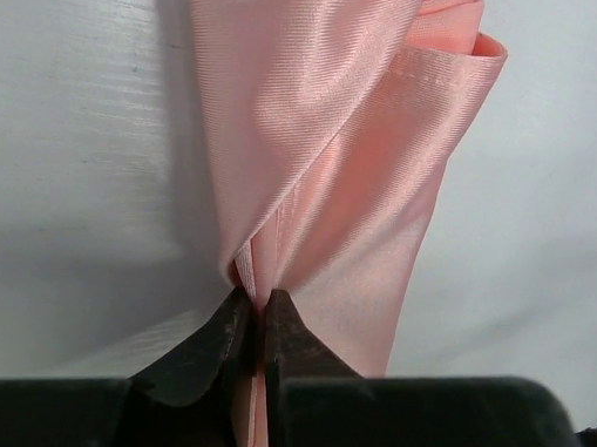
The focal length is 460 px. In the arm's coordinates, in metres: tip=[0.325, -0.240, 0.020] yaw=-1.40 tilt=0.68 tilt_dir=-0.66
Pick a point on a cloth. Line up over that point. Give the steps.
Cloth: at (347, 70)
Where the gripper would land: (245, 282)
Error right in the picture ≈ 0.013 m
Error up in the picture ≈ 0.070 m
Picture right, in the arm's axes = (cos(yaw), sin(yaw)) = (cos(-1.40), sin(-1.40)) = (0.170, -0.985)
Picture up, in the arm's axes = (-sin(yaw), cos(yaw)) = (0.985, 0.170)
Move = error right * picture right + error up * picture up = 0.013 * (0.170, -0.985) + 0.070 * (0.985, 0.170) = (0.071, -0.001) m
Goal = tip + move = (0.325, -0.240) + (0.071, -0.001) = (0.396, -0.241) m
Length of the move = sqrt(0.071^2 + (-0.001)^2) = 0.071 m
Lined up before moving (within 0.02 m)? 0.071 >= 0.02, so no
